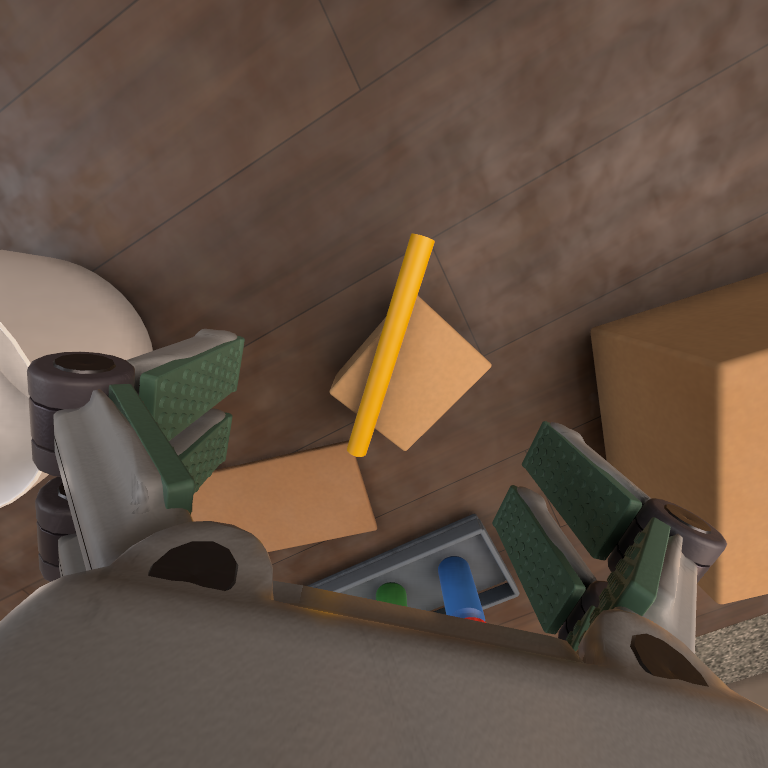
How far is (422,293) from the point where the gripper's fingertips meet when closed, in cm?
20.8

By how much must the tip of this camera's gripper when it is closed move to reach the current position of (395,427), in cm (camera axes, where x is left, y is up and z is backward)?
(-1.1, -1.7, -16.6)

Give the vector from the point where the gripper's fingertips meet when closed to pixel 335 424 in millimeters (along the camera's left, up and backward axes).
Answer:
(50, -21, -219)

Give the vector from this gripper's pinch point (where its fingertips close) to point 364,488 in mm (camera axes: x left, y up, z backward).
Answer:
(21, -94, -239)

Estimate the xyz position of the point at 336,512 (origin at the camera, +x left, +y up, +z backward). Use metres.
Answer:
(0.054, -0.146, -0.374)

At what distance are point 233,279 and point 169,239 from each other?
0.060 metres

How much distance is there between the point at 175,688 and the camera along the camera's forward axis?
0.079ft

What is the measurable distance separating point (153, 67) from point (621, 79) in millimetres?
355

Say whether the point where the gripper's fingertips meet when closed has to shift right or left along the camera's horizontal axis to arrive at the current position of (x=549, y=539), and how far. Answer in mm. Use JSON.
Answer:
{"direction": "right", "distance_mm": 55}

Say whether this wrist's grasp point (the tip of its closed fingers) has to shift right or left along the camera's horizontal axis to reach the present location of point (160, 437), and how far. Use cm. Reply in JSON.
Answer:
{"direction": "left", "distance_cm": 3.5}

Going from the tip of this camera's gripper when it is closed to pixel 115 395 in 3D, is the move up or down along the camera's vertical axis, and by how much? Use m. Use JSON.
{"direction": "up", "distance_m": 0.019}

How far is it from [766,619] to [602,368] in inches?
92.78

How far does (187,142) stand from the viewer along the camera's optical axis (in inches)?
10.35

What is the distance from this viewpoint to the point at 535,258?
295 millimetres

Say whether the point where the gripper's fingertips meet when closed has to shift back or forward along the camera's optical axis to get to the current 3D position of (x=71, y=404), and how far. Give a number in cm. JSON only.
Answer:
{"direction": "back", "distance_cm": 6.7}

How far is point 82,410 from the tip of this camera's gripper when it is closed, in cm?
8.8

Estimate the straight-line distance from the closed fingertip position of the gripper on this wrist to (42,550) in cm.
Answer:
9.3

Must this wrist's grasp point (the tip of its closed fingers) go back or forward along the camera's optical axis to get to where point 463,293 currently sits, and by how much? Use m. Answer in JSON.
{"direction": "forward", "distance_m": 0.177}

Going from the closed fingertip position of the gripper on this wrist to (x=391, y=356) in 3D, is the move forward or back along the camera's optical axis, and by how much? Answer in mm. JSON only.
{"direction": "forward", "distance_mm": 127}

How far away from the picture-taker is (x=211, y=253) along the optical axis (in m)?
0.290
